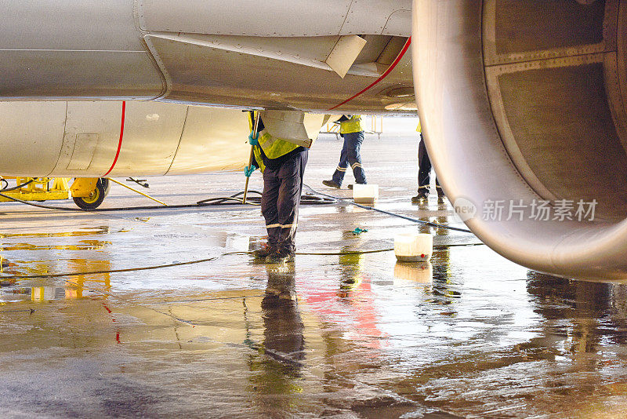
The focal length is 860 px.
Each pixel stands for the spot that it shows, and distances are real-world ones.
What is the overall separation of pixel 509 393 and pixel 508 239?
90cm

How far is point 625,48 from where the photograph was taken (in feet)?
11.0

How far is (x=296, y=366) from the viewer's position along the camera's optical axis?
13.1 feet

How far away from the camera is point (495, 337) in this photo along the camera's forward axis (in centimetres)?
459

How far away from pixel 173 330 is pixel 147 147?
5.77 metres

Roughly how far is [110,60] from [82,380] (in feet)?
5.18

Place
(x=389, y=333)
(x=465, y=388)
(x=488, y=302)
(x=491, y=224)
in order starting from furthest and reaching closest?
1. (x=488, y=302)
2. (x=389, y=333)
3. (x=465, y=388)
4. (x=491, y=224)

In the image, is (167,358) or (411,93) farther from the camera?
(411,93)

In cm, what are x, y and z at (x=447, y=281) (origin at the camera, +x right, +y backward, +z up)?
(99, -638, -53)

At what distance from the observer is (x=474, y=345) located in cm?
440

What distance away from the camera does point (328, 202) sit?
1283 centimetres

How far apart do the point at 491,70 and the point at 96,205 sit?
946 centimetres

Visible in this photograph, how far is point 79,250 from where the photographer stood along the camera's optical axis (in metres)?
8.03

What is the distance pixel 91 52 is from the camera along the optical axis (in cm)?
423

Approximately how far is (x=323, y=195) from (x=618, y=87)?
1005 cm

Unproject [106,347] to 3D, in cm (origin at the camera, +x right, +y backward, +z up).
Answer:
(-105, -435, -69)

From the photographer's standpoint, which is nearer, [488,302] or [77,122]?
[488,302]

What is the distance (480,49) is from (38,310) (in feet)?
10.8

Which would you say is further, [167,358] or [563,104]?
[167,358]

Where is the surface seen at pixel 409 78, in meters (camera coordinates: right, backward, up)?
(0.55, -4.92, 0.74)

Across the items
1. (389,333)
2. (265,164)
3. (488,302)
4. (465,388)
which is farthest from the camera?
(265,164)

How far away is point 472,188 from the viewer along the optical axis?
124 inches

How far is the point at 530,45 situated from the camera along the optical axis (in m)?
3.38
